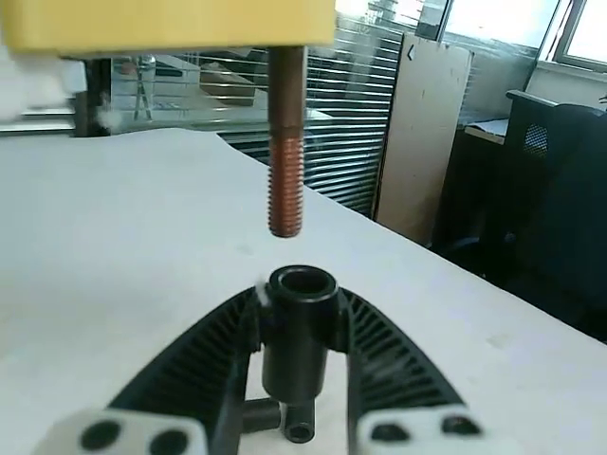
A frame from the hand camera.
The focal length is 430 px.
The camera sees the black sleeve at pixel (301, 326) at a depth of 0.118 m.
From the viewpoint of this photo, the spot at pixel (512, 233) is 0.572 m away.
Of the spot at pixel (542, 51) and the spot at pixel (22, 158), nearest the camera position is the spot at pixel (22, 158).
Comparing how far the spot at pixel (476, 344) and the spot at pixel (265, 229) are from the camera, the nearer is the spot at pixel (476, 344).
Going straight from the spot at pixel (29, 194) to the black sleeve at pixel (301, 326) covers 0.450 m.
Along the camera's viewing axis, the spot at pixel (19, 213) is 0.415 m out.
